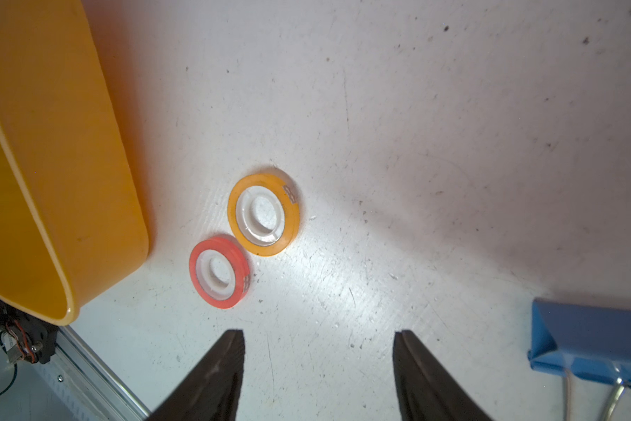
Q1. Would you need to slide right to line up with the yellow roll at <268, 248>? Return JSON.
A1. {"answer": false}

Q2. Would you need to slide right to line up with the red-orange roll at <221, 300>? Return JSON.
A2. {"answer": false}

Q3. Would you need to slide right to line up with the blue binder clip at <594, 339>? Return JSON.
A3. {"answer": true}

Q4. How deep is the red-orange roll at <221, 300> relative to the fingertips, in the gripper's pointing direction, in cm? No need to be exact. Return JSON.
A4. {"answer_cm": 8}

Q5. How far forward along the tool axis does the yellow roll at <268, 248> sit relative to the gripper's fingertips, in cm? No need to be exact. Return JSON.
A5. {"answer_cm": 7}

